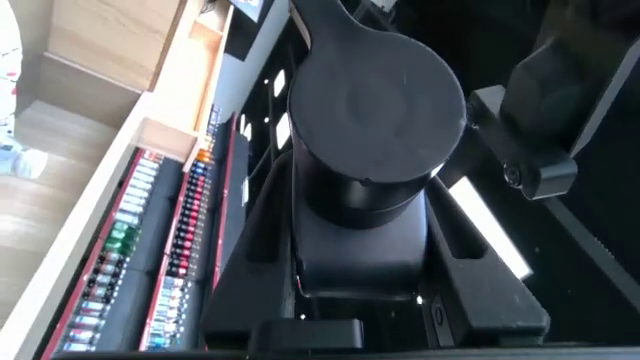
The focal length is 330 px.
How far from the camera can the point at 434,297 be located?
0.275 ft

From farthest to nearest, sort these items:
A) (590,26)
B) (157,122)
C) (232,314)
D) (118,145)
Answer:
(157,122) > (118,145) > (590,26) > (232,314)

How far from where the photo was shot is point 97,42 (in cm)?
85.2

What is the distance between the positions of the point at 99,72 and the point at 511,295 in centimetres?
109.6

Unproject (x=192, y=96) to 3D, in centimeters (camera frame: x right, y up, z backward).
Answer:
(-55.2, 36.0, -143.1)

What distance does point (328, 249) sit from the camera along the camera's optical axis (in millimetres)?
83

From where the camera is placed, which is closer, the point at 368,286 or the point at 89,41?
the point at 368,286

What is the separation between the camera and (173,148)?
1098 millimetres

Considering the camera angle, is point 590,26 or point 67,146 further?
point 67,146

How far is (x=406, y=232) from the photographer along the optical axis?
0.08 metres

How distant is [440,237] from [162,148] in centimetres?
114.0

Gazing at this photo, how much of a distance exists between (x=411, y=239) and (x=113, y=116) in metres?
1.10

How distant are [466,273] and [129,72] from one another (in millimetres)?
1059

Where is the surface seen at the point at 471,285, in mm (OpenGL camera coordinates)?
(34, -24, -73)

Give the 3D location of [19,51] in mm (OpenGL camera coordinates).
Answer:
(-385, 164, -420)

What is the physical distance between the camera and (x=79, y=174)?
81.4 centimetres

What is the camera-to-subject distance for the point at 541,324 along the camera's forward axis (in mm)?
66

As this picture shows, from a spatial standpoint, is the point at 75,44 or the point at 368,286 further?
the point at 75,44

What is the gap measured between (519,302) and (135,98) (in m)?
1.08

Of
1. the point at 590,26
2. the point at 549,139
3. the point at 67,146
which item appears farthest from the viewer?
the point at 67,146

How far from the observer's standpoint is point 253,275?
7.7 cm

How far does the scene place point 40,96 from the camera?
0.89 metres

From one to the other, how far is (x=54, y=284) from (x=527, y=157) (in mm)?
614
